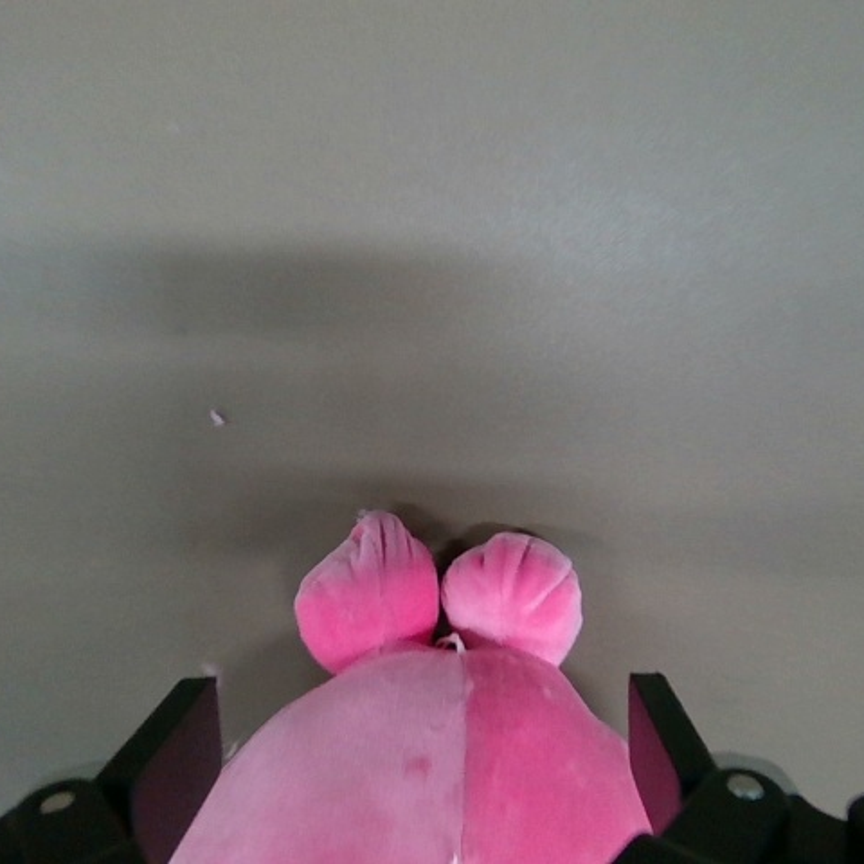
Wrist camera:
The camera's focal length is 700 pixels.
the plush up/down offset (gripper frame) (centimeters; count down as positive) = 3.8
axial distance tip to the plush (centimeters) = 3.6
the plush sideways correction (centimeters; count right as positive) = 0.7
